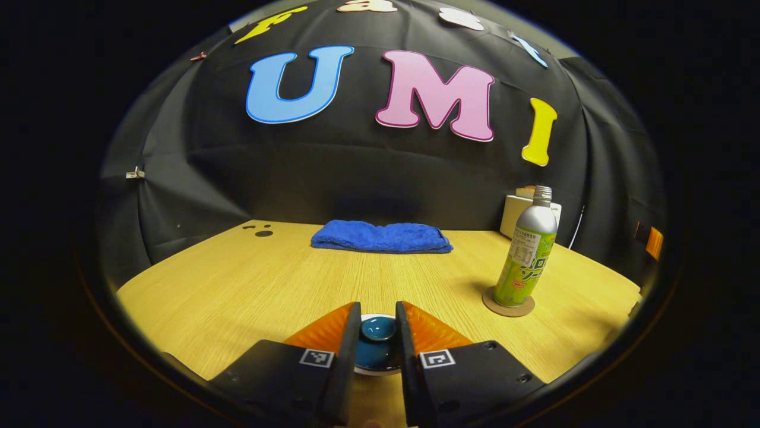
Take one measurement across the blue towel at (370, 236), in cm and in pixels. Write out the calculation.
Real size ≈ 34.6 cm
Opposite edges: (315, 234), (448, 240)
Size in the image = √((448 - 315)² + (240 - 234)²) = 133 px
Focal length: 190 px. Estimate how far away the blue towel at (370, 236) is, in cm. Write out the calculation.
Depth = focal length · real size / size in the image = 190 · 34.6 / 133 = 49.4 cm
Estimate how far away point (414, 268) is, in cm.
37.0
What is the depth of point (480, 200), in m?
0.62
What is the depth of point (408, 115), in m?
0.50
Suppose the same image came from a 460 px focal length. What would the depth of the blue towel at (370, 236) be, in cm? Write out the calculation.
Depth = focal length · real size / size in the image = 460 · 34.6 / 133 = 119.7 cm
